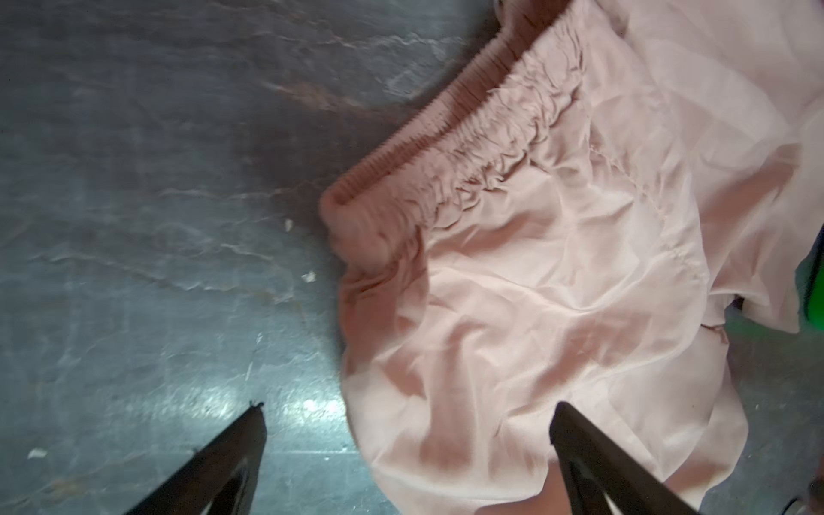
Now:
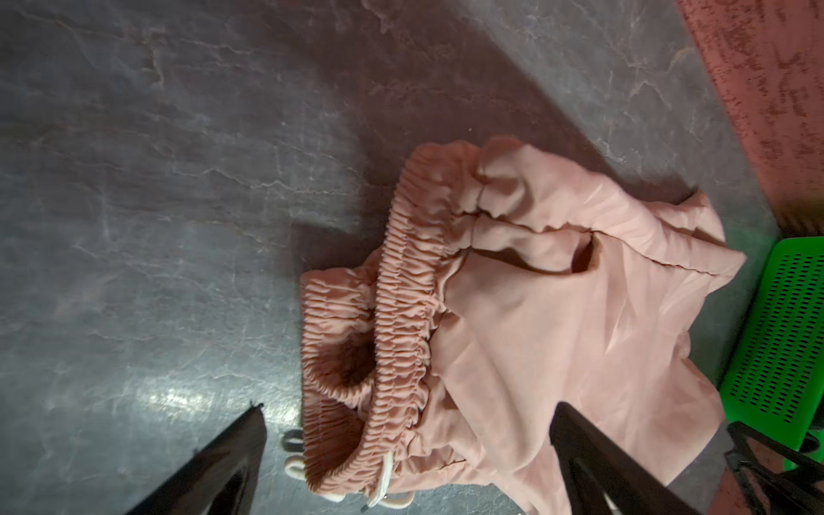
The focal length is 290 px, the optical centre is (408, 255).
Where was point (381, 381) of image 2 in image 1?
moved
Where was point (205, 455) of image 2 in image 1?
on the gripper
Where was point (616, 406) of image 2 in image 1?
[643, 296]
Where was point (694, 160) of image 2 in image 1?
out of view
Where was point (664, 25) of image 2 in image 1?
out of view
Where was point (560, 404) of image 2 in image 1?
on the gripper
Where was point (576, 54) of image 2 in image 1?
out of view
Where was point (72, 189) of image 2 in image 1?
out of view
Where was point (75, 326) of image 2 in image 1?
out of view
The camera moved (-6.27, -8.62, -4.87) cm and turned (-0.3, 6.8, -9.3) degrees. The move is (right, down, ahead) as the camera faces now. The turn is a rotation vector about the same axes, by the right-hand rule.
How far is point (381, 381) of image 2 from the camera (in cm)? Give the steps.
Match in image 1: it moved, so can't triangulate
Depth by eye ≈ 13.8 cm
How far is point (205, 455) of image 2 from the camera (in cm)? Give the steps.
Match in image 1: it moves with the camera, so can't triangulate
Depth by eye ≈ 7.2 cm
